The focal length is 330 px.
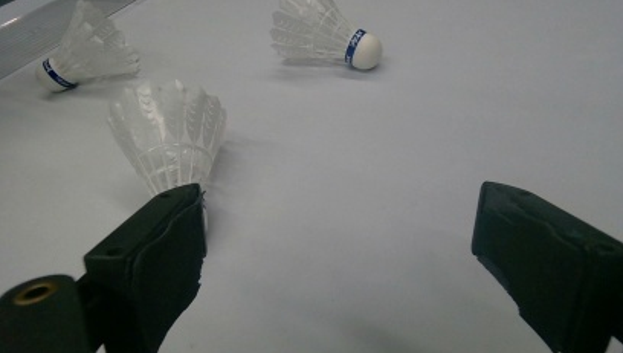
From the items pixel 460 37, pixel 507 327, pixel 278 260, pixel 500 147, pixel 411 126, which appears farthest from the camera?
pixel 460 37

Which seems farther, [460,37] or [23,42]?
[23,42]

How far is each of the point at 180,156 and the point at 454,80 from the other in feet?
0.621

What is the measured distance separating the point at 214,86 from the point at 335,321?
0.207 metres

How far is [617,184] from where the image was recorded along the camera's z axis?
16.2cm

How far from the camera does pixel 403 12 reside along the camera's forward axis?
314mm

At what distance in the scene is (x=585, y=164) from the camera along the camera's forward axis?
0.173m

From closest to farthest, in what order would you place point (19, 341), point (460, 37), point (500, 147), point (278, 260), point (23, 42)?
1. point (19, 341)
2. point (278, 260)
3. point (500, 147)
4. point (460, 37)
5. point (23, 42)

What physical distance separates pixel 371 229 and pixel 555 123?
0.434ft

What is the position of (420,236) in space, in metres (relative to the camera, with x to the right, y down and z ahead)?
(0.052, 0.028, 0.157)

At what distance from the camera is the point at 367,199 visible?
0.175 meters

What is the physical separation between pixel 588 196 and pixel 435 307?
0.322 ft

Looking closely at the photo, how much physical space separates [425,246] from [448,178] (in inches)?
1.79

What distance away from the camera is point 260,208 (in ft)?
0.589

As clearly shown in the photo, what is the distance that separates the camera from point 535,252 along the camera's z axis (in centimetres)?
7.3

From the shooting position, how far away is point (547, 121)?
0.646 feet

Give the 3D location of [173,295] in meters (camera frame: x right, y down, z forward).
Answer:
(-0.030, 0.026, 0.073)

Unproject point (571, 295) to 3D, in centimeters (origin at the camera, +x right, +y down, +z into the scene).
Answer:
(5.1, 2.3, 6.5)

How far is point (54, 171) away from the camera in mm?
222

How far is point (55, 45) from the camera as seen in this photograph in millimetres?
371

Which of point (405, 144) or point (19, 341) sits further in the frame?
point (405, 144)

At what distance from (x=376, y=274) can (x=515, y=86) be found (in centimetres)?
16.8

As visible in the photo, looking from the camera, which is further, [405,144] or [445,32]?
[445,32]
